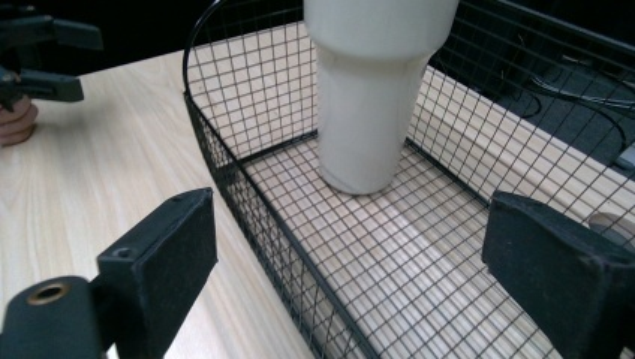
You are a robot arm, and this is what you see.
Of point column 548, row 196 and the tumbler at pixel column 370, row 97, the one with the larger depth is point column 548, row 196.
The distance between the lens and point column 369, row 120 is 0.240 meters.
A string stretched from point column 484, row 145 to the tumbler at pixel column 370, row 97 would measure 0.217 meters.
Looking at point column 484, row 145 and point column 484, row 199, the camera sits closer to point column 484, row 199.
